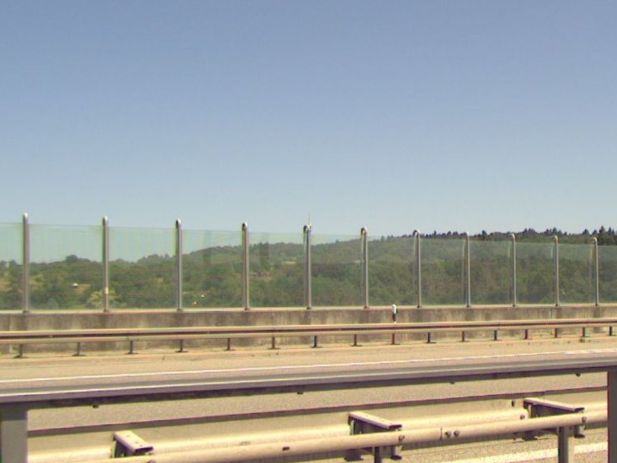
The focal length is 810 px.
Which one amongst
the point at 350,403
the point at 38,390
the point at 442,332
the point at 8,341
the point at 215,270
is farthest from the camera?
the point at 215,270

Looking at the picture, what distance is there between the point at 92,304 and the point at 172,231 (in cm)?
293

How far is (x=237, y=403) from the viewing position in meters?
10.9

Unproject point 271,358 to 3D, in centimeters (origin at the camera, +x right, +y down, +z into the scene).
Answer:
(-85, 288, 1930)

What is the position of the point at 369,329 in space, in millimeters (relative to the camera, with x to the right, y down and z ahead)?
(1987, 3044, 25933)

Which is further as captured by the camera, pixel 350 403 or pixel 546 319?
pixel 546 319

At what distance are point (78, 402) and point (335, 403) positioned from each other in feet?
11.4

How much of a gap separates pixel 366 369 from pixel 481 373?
7.40ft

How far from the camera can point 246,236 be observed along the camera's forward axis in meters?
24.6

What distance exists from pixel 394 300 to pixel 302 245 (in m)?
3.61

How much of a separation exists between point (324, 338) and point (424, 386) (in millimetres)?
12491

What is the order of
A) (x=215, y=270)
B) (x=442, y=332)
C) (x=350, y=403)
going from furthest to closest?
(x=215, y=270)
(x=442, y=332)
(x=350, y=403)

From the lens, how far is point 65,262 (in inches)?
893

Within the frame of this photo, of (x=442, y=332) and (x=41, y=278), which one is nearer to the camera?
(x=41, y=278)

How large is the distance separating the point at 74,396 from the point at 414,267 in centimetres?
1618

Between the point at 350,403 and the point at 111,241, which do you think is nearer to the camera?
the point at 350,403

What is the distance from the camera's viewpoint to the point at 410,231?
88.8 ft

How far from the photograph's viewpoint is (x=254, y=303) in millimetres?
24623

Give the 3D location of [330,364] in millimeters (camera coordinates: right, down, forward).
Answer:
(475, 2662, 16721)

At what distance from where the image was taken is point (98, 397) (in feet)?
39.1

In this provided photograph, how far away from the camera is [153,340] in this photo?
23.2 meters

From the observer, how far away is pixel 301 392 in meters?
11.9

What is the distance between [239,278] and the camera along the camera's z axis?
24.8 meters
